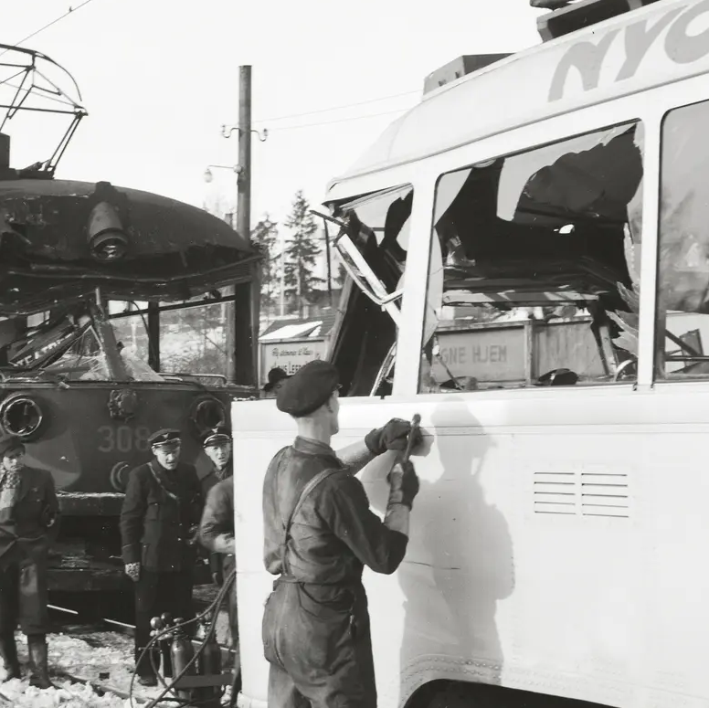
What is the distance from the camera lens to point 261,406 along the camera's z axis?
467 centimetres

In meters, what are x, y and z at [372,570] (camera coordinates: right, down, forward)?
(0.06, 0.69, 3.95)

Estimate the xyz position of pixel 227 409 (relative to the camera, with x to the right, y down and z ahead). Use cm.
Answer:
(-102, 45, 993)

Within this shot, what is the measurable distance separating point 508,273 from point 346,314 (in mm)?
634

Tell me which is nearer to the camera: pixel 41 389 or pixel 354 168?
pixel 354 168

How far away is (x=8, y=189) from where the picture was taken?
9.41 metres

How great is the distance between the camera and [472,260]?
14.7 ft

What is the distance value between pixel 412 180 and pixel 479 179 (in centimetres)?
27

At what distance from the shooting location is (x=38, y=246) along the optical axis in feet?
30.6

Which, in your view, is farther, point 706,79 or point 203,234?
point 203,234

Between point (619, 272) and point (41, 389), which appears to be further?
point (41, 389)

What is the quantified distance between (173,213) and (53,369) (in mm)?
1713

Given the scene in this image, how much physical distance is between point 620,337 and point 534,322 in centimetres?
96

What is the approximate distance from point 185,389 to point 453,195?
18.9 feet

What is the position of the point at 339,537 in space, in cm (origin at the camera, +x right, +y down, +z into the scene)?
(-5, 56, 376)

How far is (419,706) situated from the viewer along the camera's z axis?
4252 millimetres

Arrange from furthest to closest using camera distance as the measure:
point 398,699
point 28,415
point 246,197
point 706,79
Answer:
point 246,197 → point 28,415 → point 398,699 → point 706,79

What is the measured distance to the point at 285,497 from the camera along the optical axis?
3912mm

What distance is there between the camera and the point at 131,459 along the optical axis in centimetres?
926

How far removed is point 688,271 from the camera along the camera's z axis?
11.4 feet

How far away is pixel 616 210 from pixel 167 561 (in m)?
4.23

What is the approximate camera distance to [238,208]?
1875cm

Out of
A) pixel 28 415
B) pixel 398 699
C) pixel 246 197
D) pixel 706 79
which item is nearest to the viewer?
pixel 706 79
